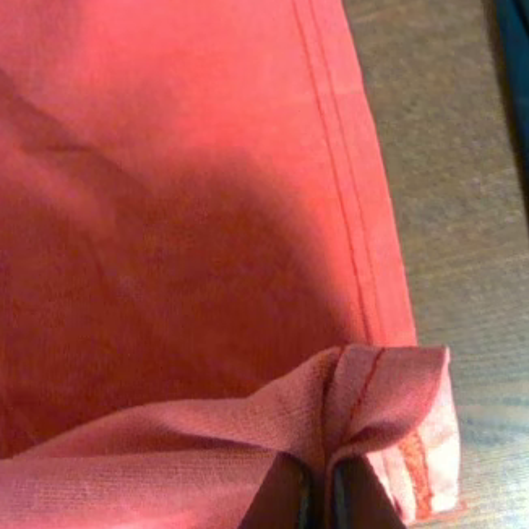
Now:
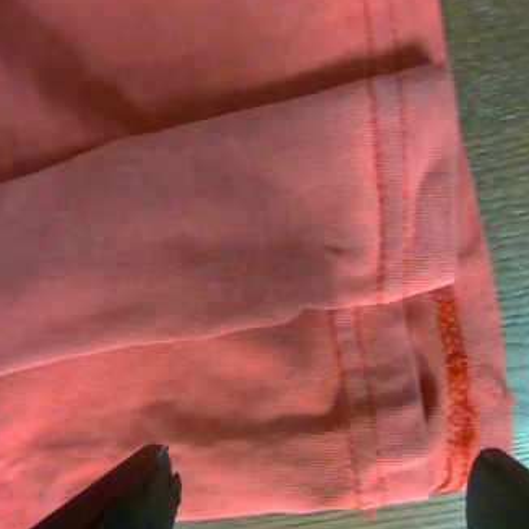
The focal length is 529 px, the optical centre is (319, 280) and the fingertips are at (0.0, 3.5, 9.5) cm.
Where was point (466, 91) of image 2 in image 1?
[404, 210]
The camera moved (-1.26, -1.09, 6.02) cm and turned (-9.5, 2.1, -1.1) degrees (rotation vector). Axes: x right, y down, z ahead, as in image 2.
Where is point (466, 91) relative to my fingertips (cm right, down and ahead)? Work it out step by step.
Match in image 1: (404, 210)
Lens distortion: small
Corrected for the turn = (404, 210) rotated by (9.5, -2.1, 1.1) degrees = (389, 120)
Disparity in x = 389 − 466 = -77 px
Pixels from centre = 389 − 319 = 70 px
Depth = (focal length × move right − pixels from centre × move ahead) ÷ disparity = (529 × (-1.26) − 70 × 6.02) ÷ (-77) = (-666.54 − 421.4) ÷ (-77) = -1087.94 ÷ (-77) = 14.1 cm
Right of the camera = (x − centre x) × depth ÷ focal length = (466 − 319) × 14.1 ÷ 529 = 3.9 cm
Down from the camera = (y − centre y) × depth ÷ focal length = (91 − 280) × 14.1 ÷ 529 = -5.0 cm
From the fingertips = (right, down, depth) − fingertips = (3.9, -5.0, 14.1) − (0.0, 3.5, 9.5) = (3.9, -8.5, 4.6) cm
Is that point where the fingertips would close? no
